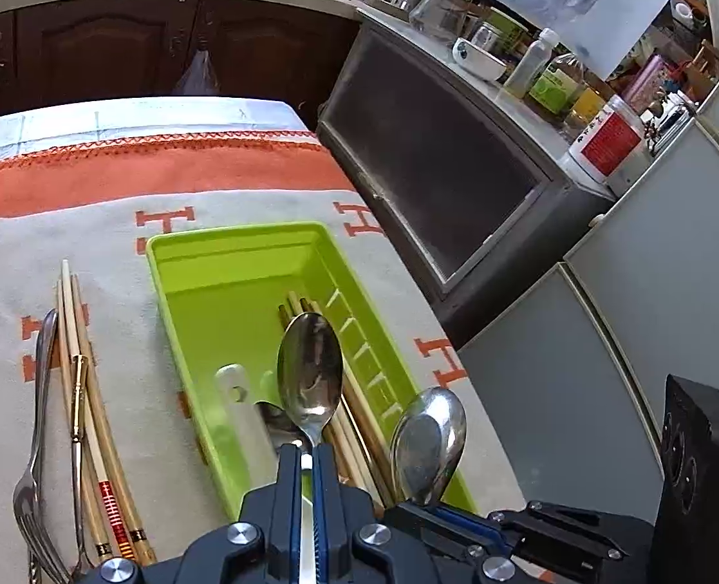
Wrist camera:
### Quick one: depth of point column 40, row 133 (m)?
0.281

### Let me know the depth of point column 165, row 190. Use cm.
28.9

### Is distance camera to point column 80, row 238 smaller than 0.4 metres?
Yes

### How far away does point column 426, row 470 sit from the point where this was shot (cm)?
16.6

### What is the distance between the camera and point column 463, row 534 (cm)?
14.0

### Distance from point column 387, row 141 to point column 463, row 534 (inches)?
31.0

